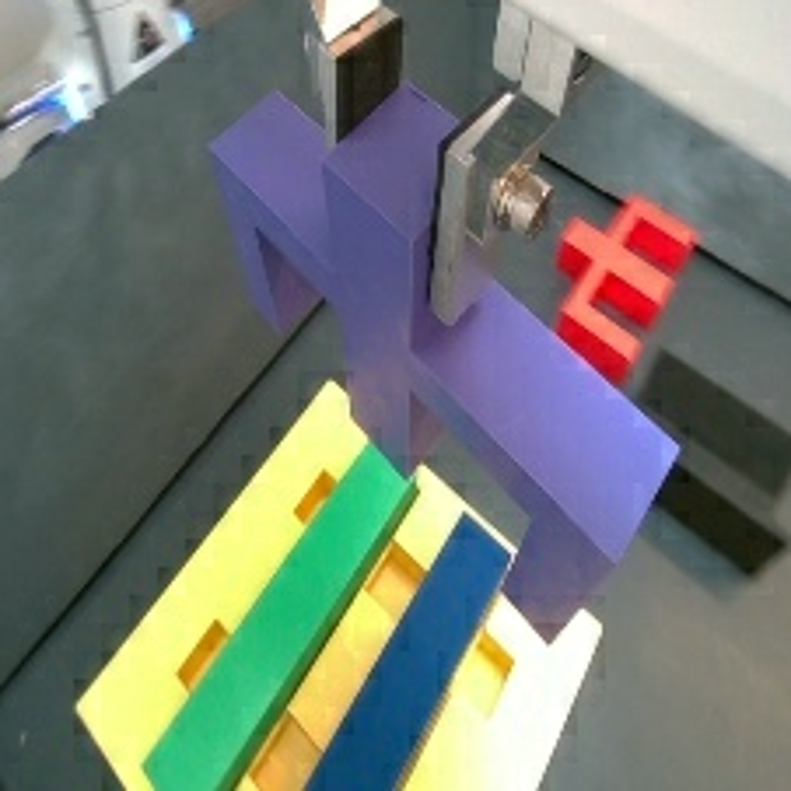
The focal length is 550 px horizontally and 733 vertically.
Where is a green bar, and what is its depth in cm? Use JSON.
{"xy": [218, 733], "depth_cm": 29.3}
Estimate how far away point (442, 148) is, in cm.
12.3
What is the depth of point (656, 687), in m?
0.376
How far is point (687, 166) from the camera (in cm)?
56.4
